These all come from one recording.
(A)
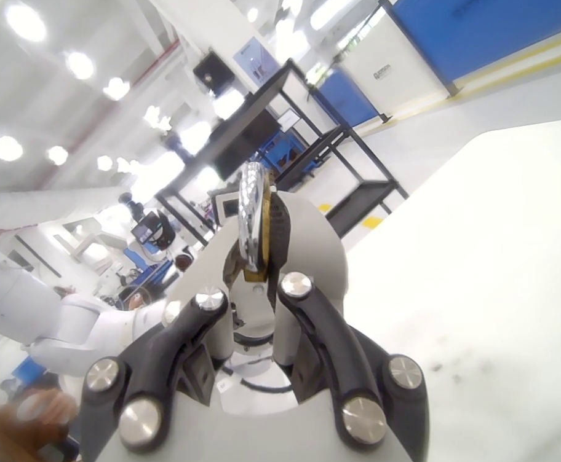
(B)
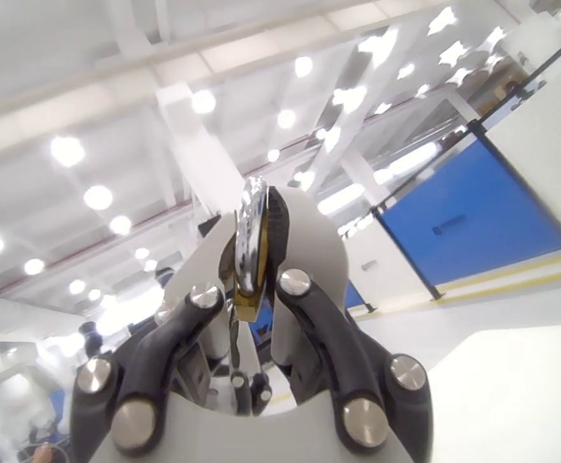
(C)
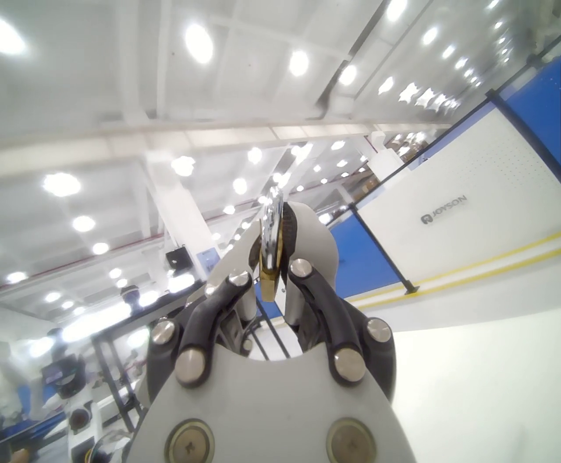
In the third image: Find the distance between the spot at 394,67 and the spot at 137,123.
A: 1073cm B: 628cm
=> B
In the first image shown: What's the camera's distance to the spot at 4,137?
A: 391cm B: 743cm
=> A
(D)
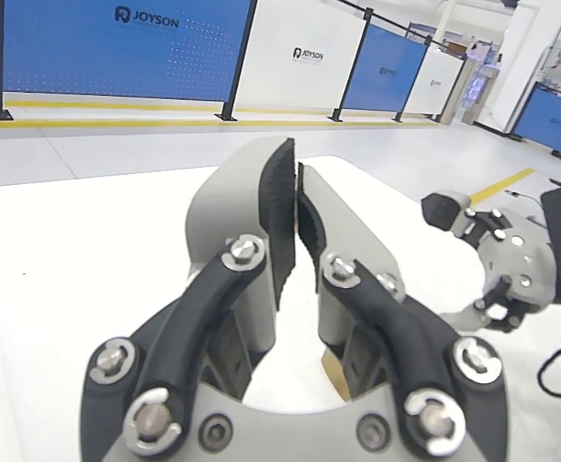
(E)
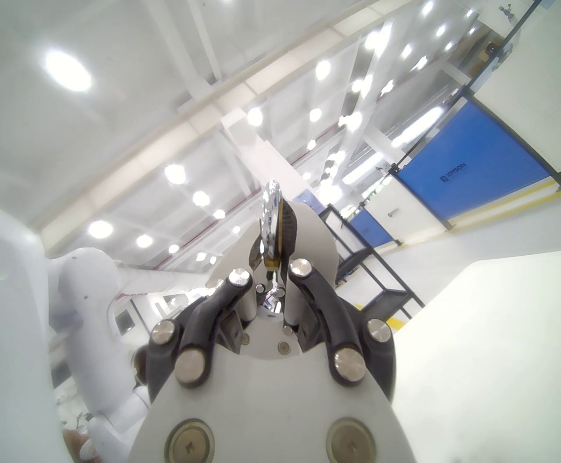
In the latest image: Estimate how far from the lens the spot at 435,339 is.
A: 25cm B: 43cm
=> B
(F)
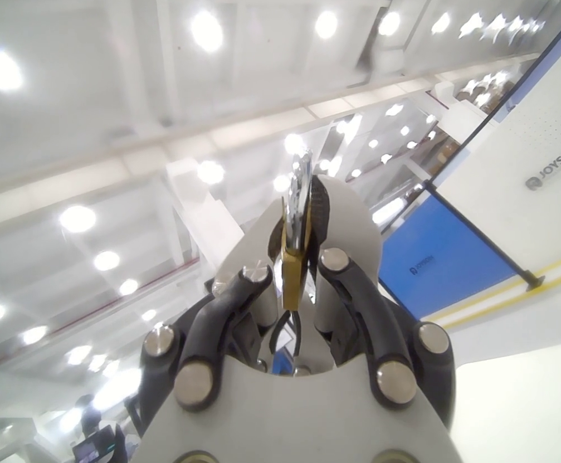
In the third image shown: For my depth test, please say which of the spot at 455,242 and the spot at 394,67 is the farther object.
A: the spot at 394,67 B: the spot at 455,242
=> A
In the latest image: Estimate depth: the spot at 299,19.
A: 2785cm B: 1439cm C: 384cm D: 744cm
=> C
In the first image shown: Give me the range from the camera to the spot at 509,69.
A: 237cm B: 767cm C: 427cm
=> A
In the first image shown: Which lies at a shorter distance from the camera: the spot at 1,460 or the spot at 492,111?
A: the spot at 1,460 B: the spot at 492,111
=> A
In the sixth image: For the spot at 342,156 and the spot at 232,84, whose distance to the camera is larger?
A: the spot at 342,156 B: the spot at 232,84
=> A
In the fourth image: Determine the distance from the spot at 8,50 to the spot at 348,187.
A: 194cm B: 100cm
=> A
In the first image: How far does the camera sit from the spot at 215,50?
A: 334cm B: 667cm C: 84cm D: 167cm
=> A
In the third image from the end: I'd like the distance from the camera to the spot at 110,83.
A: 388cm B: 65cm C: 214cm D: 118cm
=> C
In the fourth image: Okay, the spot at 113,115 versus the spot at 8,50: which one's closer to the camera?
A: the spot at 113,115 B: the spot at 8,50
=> B
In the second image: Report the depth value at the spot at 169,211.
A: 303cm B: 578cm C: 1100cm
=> B
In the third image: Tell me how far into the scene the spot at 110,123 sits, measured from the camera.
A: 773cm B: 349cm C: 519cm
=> B
